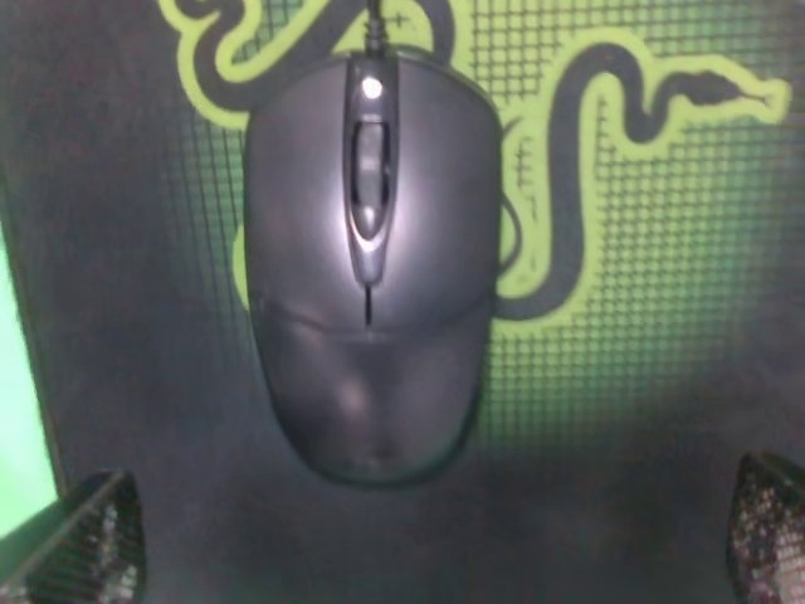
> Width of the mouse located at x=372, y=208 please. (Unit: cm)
5.6
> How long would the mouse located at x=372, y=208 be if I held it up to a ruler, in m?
0.106
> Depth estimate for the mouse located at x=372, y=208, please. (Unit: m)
0.161
